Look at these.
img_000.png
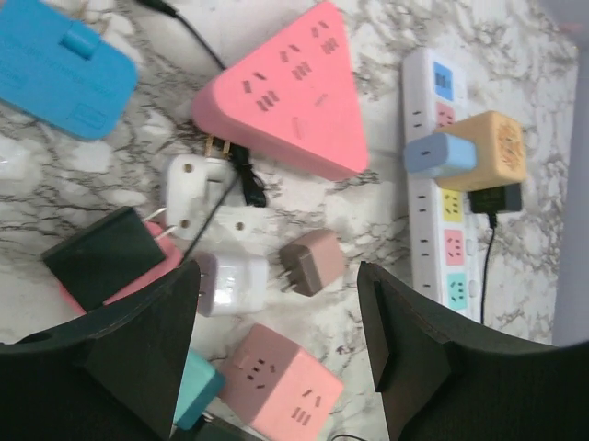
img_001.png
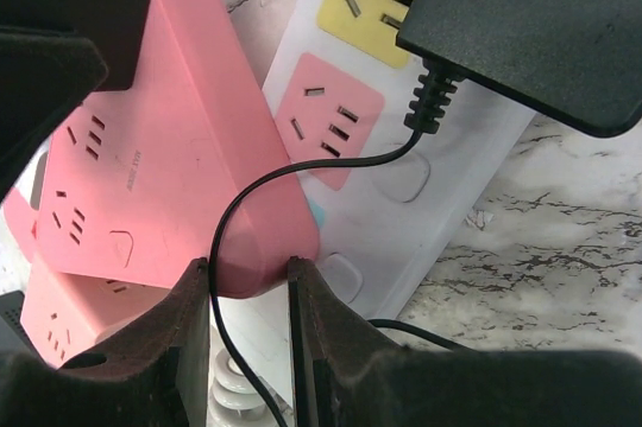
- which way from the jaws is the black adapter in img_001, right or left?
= right
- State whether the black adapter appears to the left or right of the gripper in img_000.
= left
